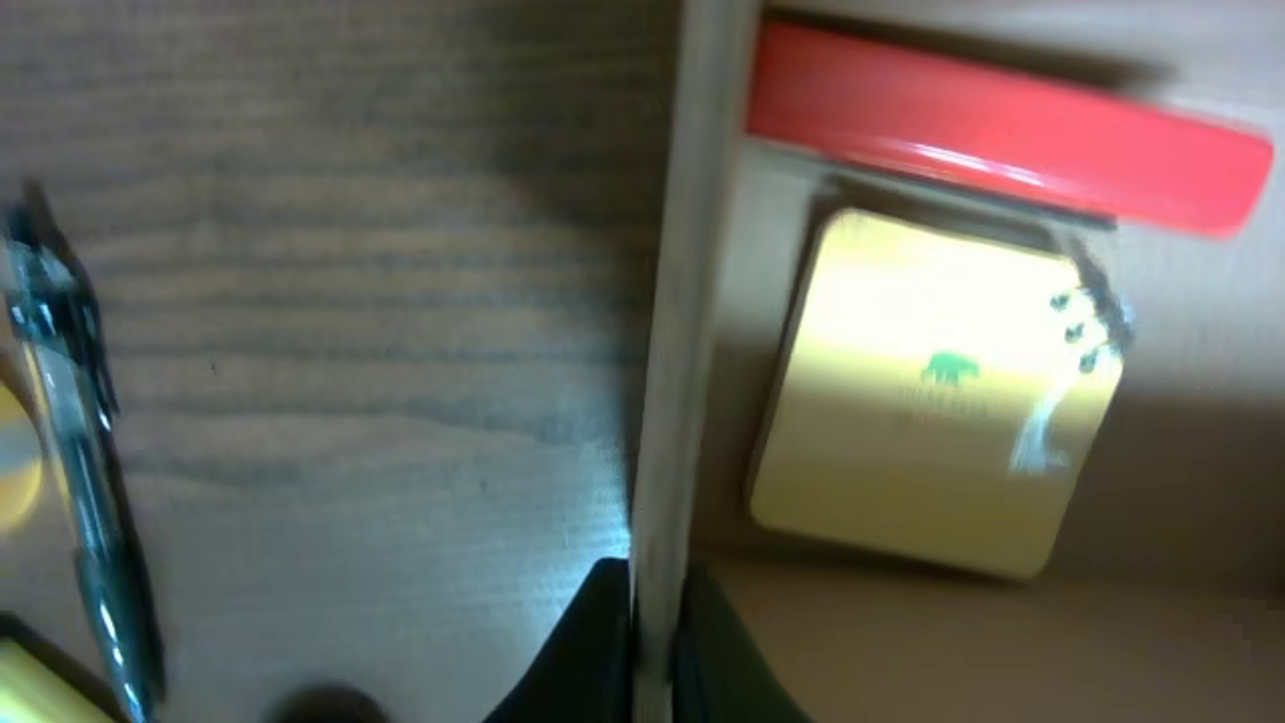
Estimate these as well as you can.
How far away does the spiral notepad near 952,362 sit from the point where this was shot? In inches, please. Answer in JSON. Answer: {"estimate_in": 6.5}
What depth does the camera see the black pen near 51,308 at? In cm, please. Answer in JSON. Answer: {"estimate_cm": 15.9}
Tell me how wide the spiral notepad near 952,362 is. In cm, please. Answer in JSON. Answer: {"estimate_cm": 8.7}
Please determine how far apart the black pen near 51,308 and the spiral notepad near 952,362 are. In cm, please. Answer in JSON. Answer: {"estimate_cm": 22.5}
